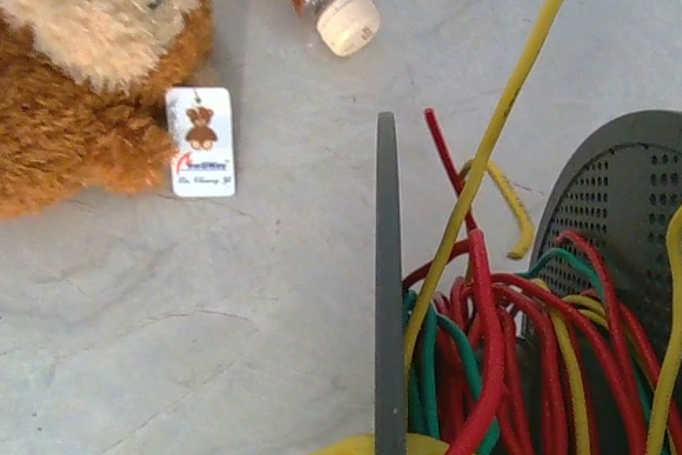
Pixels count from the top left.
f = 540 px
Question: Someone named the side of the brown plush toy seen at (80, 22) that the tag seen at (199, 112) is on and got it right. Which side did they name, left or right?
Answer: Right

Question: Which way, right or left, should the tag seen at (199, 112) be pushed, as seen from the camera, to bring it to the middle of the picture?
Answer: Right

